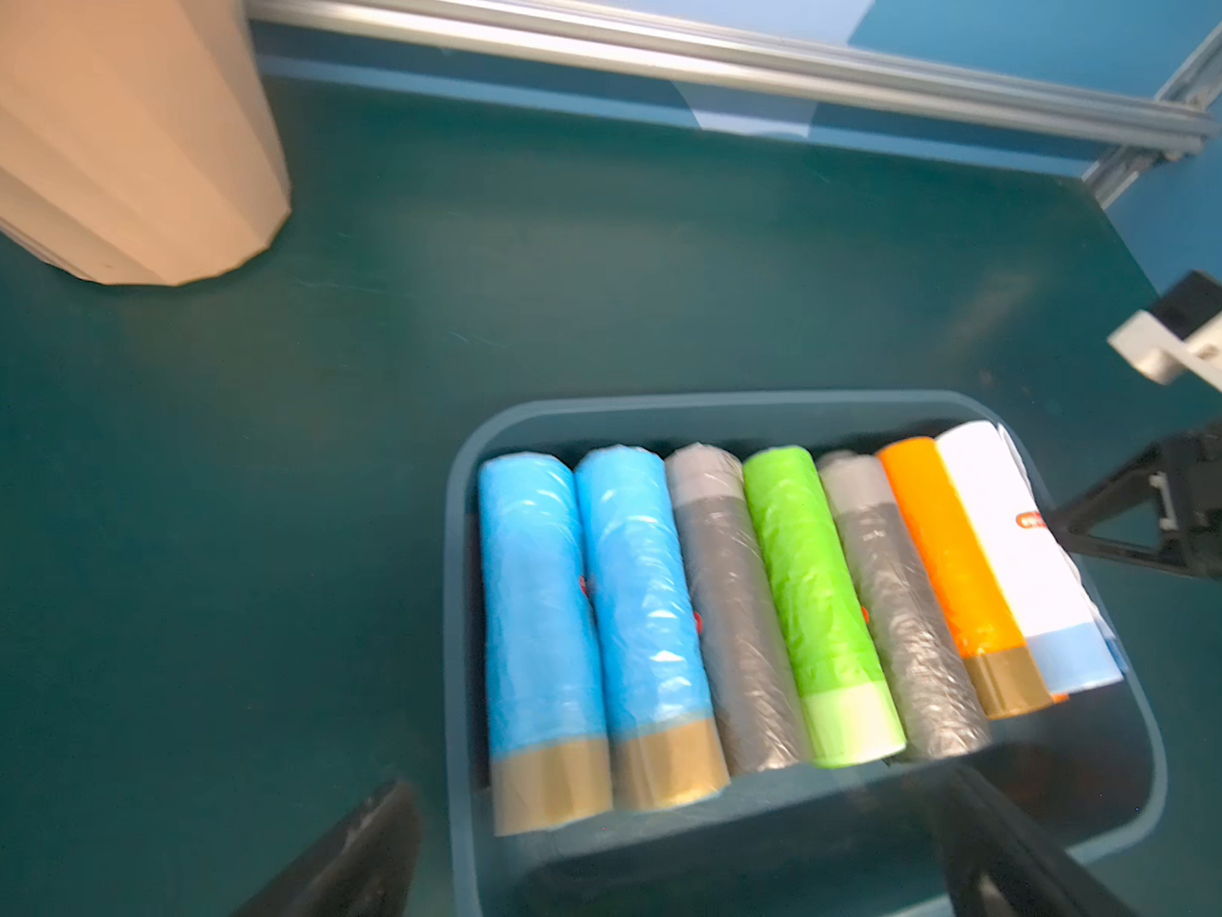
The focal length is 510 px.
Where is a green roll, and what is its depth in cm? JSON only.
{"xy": [850, 714], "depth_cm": 22.8}
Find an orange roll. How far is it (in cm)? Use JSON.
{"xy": [1003, 670], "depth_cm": 25.1}
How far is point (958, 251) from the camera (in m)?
0.523
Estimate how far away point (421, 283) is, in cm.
36.5
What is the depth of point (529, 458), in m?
0.241
